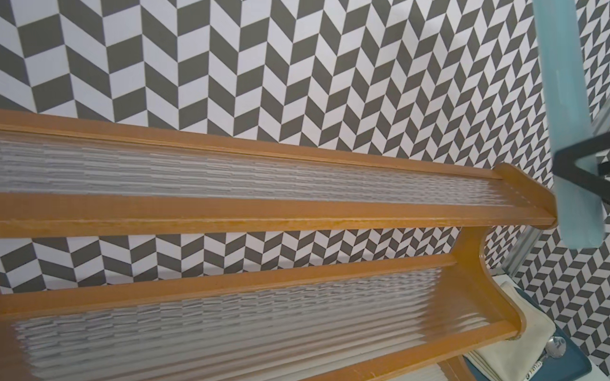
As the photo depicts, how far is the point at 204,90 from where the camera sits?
1.131 feet

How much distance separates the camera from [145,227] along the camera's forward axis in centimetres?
17.2

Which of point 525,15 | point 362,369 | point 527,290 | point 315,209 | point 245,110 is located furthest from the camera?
point 527,290

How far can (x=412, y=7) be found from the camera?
36.8 cm

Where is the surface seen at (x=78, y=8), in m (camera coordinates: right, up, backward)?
(-0.163, 0.124, -0.293)

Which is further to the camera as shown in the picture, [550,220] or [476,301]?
[476,301]

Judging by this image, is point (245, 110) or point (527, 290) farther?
point (527, 290)

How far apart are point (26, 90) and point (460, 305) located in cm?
45.6

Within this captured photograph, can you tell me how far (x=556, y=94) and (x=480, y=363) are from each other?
422 mm

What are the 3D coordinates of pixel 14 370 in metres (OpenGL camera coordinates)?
(-0.184, -0.110, -0.236)

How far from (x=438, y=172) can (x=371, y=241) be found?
0.22 metres

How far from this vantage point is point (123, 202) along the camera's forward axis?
6.88 inches

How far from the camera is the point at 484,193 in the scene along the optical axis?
323 mm

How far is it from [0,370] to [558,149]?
15.90 inches

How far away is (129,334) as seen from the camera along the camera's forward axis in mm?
269

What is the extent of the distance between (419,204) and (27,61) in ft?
1.04

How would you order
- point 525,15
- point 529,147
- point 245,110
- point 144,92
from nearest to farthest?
point 144,92
point 245,110
point 525,15
point 529,147

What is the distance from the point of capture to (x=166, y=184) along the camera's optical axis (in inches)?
7.93

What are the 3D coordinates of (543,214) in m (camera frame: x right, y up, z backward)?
(0.259, -0.023, -0.308)

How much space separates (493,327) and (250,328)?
27.8cm

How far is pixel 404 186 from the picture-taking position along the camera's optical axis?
0.921 ft

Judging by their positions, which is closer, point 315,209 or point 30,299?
point 315,209

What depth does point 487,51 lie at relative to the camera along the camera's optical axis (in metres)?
0.43
